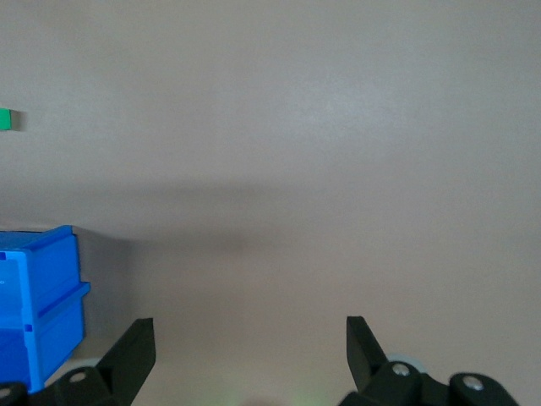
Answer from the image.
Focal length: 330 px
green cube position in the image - (6, 119)
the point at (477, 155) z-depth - 56.6 centimetres.
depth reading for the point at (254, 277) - 62.8 centimetres.
